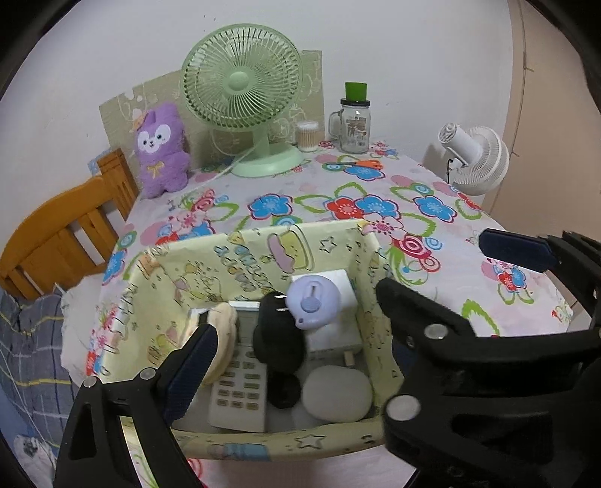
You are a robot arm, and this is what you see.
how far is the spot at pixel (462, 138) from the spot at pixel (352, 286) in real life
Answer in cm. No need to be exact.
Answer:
The straight-line distance between the spot at pixel (352, 286) and the spot at pixel (462, 138) is 74 centimeters.
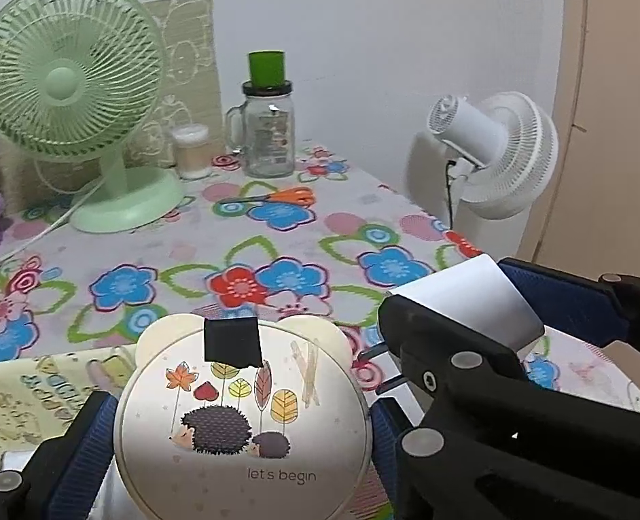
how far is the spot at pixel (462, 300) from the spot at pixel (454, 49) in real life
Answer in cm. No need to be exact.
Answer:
The straight-line distance between the spot at pixel (454, 49) and the spot at pixel (462, 300) is 94 centimeters.
